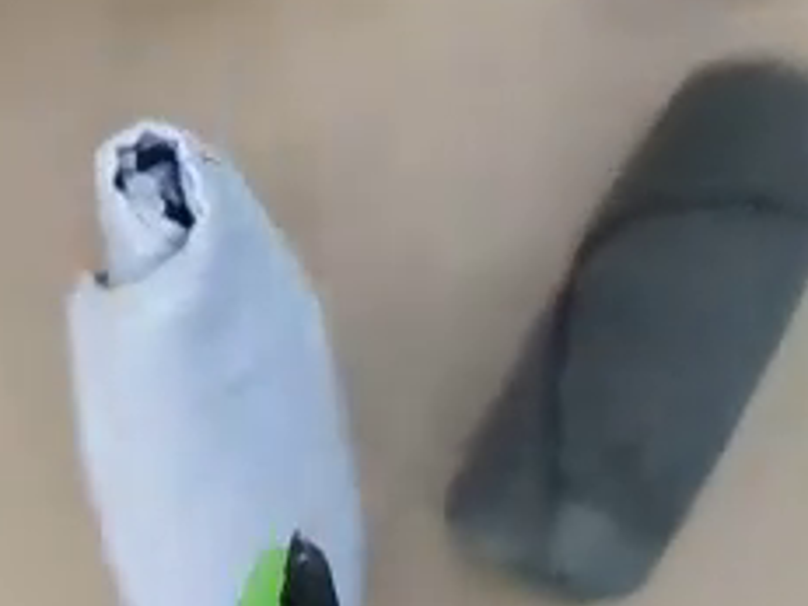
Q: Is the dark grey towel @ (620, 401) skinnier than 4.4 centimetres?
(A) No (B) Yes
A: (A)
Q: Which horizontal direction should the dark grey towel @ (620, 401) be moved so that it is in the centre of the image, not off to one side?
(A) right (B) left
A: (B)
